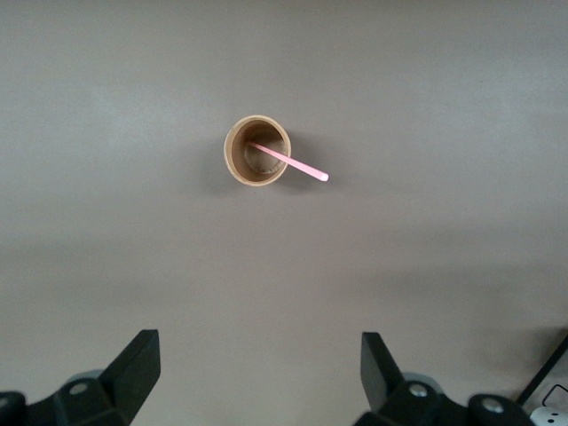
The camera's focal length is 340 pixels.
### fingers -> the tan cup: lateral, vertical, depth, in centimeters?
3.9 cm left, then 9.4 cm up, then 38.0 cm forward

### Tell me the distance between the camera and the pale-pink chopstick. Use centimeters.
36.5 cm

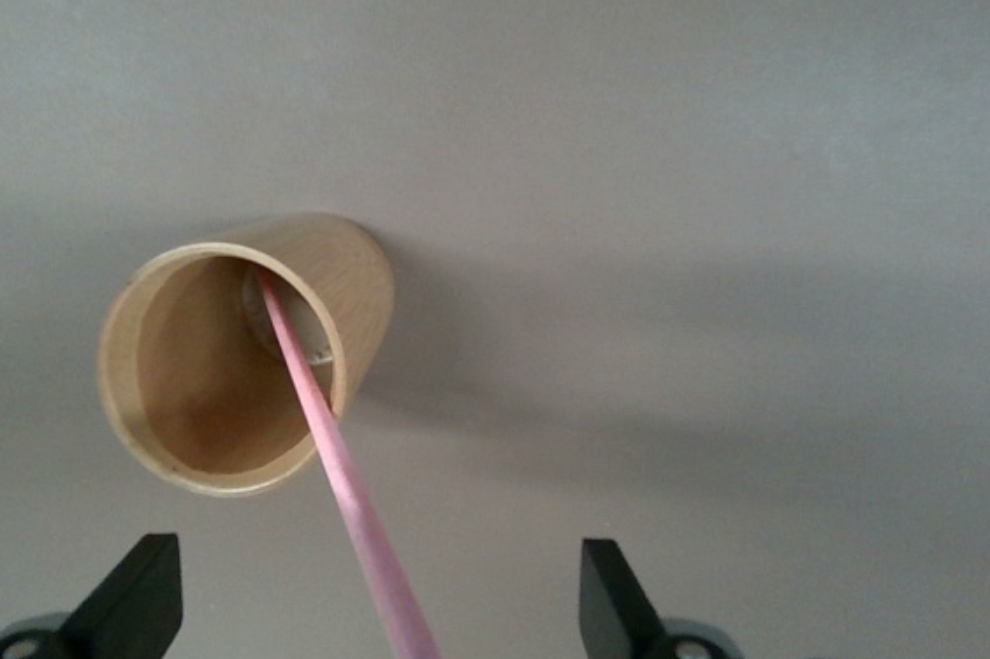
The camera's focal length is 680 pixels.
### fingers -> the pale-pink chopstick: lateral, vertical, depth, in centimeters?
0.4 cm right, then 0.6 cm down, then 1.8 cm back

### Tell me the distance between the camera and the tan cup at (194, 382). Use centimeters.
26.7 cm

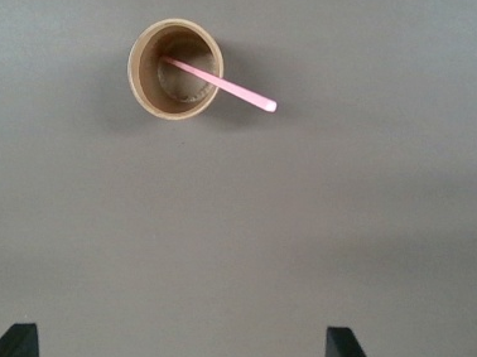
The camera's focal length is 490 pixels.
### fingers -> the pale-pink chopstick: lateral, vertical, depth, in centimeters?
2.5 cm right, then 8.9 cm up, then 23.0 cm forward

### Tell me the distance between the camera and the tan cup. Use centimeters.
53.0 cm

